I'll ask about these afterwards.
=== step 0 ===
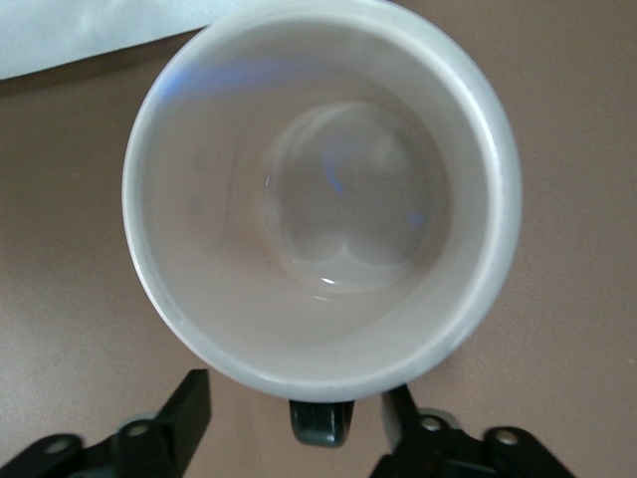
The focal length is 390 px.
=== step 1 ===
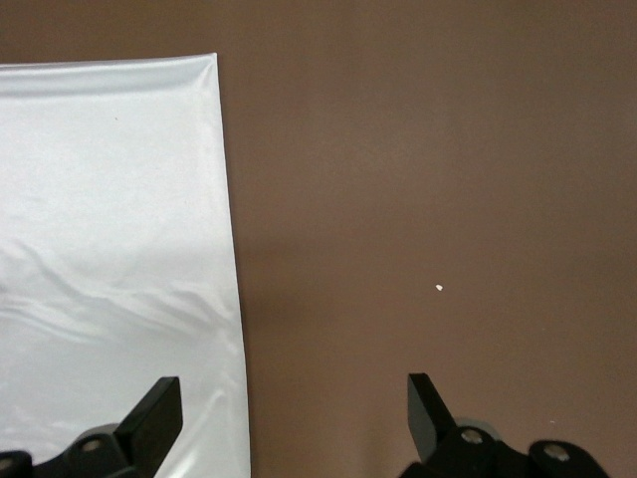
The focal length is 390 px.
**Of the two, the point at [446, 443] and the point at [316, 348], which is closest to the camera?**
the point at [446, 443]

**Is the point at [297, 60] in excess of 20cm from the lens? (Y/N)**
Y

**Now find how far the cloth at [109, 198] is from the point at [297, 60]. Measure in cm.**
33cm

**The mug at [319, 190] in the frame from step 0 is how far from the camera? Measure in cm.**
18cm

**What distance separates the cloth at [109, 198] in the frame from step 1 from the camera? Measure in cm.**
55cm

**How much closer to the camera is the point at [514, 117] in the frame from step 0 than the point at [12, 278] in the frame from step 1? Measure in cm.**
41cm

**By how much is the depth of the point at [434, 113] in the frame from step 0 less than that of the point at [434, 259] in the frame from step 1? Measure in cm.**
47cm

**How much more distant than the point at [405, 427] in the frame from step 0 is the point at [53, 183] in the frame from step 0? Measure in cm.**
9cm

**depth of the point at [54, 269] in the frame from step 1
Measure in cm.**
56cm

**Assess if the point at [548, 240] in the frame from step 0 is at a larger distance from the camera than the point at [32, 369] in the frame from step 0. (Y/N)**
N

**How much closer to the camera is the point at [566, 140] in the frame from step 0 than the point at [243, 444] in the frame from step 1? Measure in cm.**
45cm

